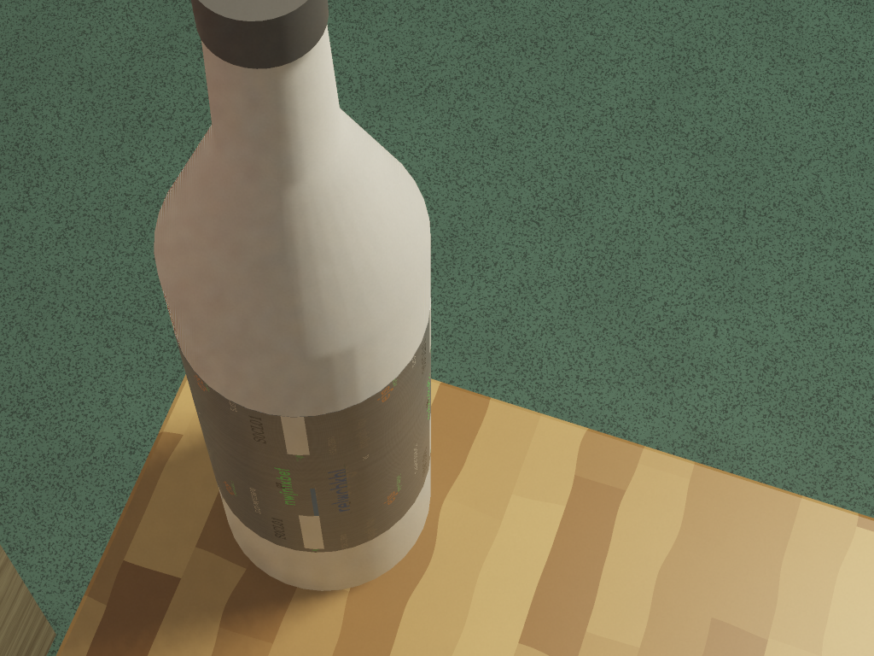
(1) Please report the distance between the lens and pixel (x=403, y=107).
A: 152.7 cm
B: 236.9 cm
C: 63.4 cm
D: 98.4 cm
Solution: A
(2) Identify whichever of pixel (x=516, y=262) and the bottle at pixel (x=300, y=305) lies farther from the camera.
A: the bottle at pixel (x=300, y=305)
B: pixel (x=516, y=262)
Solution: B
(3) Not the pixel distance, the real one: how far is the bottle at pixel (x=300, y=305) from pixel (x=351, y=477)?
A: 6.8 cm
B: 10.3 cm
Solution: B
